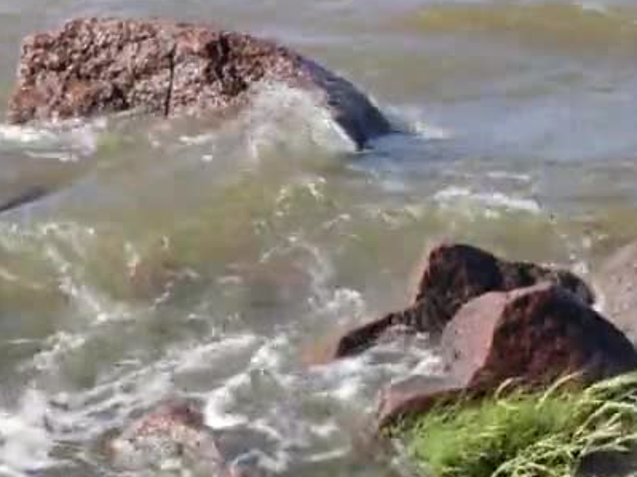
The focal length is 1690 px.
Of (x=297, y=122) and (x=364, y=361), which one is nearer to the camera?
(x=364, y=361)

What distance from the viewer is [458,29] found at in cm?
1611

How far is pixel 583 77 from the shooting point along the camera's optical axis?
14477 mm

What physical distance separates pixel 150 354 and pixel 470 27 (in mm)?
7996

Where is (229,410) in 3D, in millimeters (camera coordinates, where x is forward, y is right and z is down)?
(8380, -443, 855)

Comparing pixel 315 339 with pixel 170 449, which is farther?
pixel 315 339

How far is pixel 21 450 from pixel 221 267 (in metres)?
2.41

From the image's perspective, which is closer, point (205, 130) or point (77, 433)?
point (77, 433)

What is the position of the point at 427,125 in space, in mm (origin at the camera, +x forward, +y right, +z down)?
(13023, 839, -876)

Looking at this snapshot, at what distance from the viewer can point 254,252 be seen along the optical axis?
1031 centimetres

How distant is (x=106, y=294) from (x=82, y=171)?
2166 mm

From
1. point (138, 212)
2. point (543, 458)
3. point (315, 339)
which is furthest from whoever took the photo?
point (138, 212)

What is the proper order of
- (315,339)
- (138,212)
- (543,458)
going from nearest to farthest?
(543,458)
(315,339)
(138,212)

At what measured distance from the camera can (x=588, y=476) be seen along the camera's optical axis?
7.49 m

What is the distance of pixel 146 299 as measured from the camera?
9671mm

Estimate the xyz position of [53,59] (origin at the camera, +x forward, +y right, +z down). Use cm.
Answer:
(1232, -193, -130)

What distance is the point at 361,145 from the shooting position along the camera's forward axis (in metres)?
11.9

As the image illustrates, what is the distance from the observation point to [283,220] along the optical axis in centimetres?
1079

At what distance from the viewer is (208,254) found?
10266mm

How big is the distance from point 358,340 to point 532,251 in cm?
212

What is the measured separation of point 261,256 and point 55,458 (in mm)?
2674

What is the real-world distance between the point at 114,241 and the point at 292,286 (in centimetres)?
132

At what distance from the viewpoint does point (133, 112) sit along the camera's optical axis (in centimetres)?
1225
